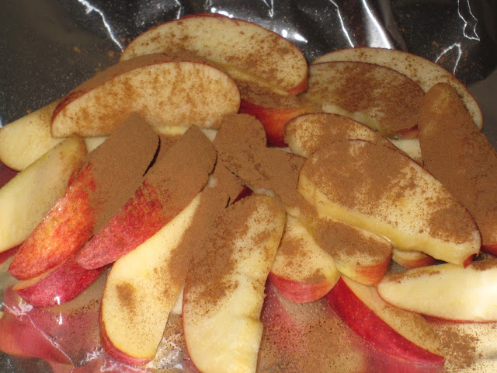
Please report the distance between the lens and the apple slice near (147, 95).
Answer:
29 centimeters
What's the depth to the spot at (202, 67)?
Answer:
29 centimeters
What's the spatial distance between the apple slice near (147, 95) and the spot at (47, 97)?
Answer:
9 centimeters
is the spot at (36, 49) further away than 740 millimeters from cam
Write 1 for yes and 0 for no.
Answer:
0
